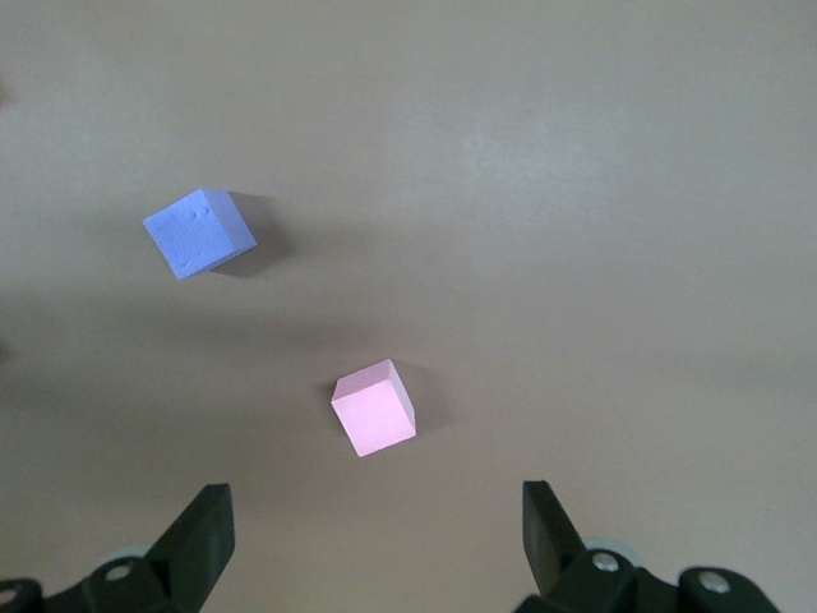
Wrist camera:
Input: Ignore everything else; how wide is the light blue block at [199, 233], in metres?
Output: 0.076
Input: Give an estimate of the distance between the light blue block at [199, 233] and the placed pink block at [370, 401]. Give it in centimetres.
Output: 21.0
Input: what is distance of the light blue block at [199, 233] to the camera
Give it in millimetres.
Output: 420
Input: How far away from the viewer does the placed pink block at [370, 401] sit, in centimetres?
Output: 45.4
